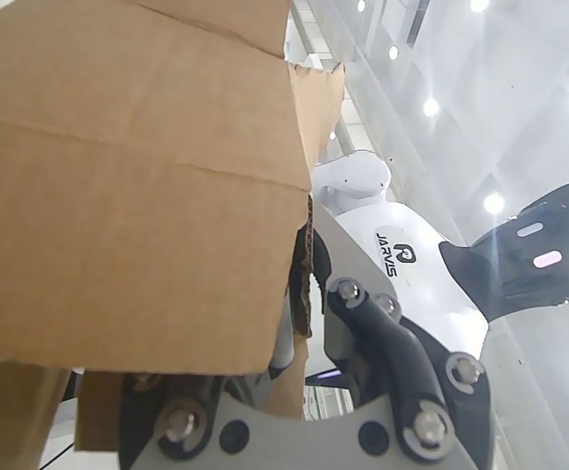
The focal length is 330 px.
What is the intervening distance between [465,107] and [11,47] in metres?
5.631

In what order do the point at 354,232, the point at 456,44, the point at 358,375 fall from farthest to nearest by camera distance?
the point at 456,44 > the point at 354,232 > the point at 358,375

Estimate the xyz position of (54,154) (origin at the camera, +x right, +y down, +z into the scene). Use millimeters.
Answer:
(-44, -15, 63)

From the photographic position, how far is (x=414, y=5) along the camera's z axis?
485.6 cm

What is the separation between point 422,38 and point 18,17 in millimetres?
6207

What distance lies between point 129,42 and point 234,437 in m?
0.094

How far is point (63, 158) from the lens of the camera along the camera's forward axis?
6.3cm

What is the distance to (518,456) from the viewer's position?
4.134 meters

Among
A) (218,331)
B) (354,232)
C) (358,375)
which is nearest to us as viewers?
(218,331)

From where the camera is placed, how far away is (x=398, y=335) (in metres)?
0.079

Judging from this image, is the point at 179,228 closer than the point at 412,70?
Yes

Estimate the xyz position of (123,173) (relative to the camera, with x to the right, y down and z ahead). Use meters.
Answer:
(-0.031, -0.012, 0.064)

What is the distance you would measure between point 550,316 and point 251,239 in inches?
199.26

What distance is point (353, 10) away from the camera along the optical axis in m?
6.033

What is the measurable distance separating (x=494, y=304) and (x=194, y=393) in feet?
1.898

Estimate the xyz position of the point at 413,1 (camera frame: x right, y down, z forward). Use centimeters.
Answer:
(210.7, -382.5, 481.9)

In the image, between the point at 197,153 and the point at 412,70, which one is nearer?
the point at 197,153

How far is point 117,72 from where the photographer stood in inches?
2.96

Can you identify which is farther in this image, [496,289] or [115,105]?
[496,289]

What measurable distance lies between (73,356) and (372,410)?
0.055 m

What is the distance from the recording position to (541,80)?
365.5 centimetres

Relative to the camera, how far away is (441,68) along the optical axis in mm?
4747

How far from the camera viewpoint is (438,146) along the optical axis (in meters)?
5.006
